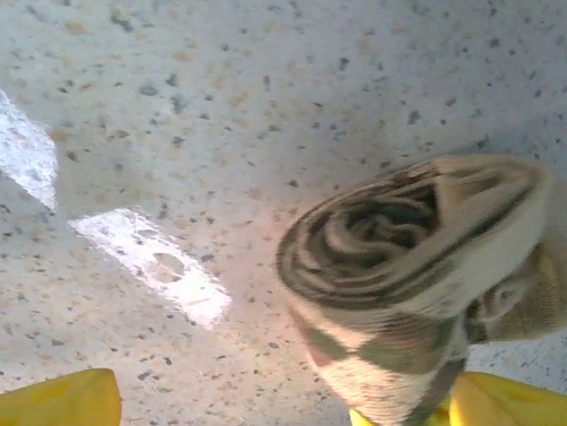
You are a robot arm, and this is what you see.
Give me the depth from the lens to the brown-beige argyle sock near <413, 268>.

Somewhere near 3.9 in.

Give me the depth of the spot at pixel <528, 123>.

Somewhere near 5.5 in.

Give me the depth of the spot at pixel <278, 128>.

Somewhere near 4.8 in.

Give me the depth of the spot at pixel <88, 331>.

Somewhere near 5.5 in.

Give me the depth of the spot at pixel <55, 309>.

Somewhere near 5.2 in.

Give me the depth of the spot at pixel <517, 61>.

Somewhere near 5.1 in.

